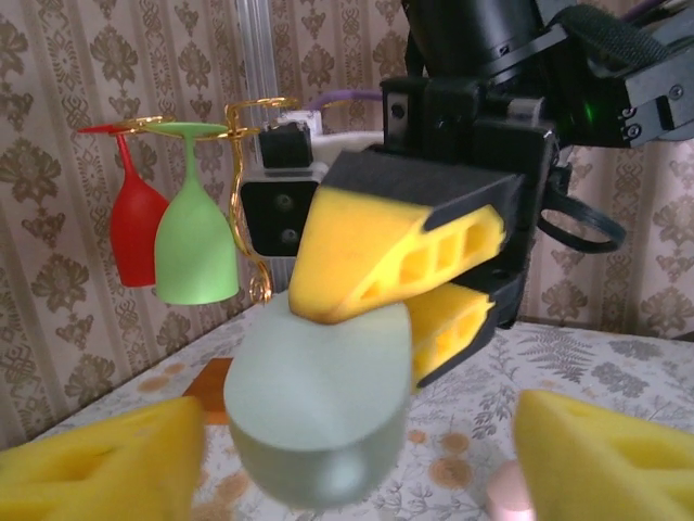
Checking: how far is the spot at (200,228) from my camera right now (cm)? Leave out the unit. 40.2
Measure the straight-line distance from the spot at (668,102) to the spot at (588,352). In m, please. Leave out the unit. 0.474
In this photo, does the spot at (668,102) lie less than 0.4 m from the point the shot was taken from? yep
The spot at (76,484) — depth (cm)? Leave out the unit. 6.1
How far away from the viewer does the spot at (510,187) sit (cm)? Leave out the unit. 12.1
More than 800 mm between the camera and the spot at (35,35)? nope
